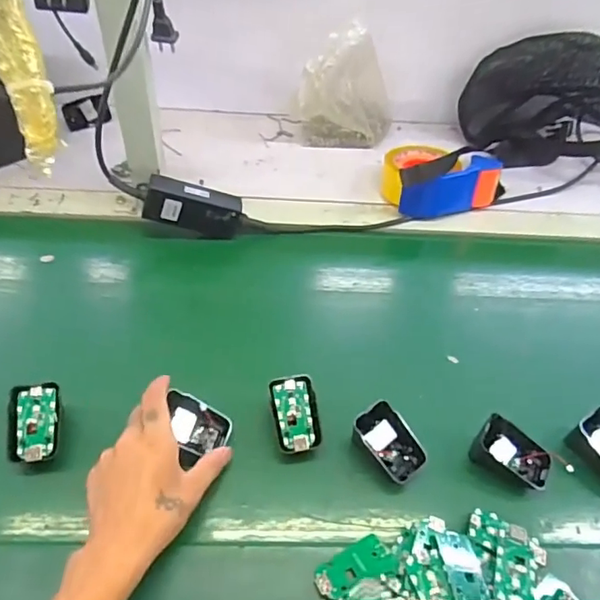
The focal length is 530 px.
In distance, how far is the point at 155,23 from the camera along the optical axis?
1.780 feet

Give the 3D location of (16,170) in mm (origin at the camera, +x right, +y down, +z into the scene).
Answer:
(-403, -183, 747)

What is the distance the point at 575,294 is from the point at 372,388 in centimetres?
28.4

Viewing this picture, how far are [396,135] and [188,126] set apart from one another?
34.9 centimetres

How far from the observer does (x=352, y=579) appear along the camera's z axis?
0.413 metres

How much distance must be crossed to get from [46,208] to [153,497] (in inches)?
18.22

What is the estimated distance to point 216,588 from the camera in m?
0.402

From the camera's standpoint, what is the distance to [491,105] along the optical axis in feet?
2.802

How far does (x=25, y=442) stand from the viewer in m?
0.466

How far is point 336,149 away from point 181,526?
0.607 metres

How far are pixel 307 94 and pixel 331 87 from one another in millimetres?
36

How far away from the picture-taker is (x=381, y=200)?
75.3 centimetres

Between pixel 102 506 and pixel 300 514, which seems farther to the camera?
pixel 300 514

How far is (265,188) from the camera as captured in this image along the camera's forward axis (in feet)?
2.487

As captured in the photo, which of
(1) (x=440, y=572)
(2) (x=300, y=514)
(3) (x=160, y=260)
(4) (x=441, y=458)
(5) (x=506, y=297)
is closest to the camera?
(1) (x=440, y=572)

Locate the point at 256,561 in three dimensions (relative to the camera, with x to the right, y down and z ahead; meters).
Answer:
(-0.035, 0.210, 0.423)

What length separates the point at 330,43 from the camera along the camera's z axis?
0.742 m

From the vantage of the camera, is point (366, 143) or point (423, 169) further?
point (366, 143)

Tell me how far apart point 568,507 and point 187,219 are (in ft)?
1.674

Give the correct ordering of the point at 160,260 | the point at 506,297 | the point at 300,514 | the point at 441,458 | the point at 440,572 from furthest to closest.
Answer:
the point at 160,260 → the point at 506,297 → the point at 441,458 → the point at 300,514 → the point at 440,572

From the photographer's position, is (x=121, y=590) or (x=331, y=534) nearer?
(x=121, y=590)

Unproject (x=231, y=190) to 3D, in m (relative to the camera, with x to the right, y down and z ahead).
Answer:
(-0.097, -0.155, 0.746)

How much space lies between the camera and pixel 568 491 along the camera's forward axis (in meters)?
0.485
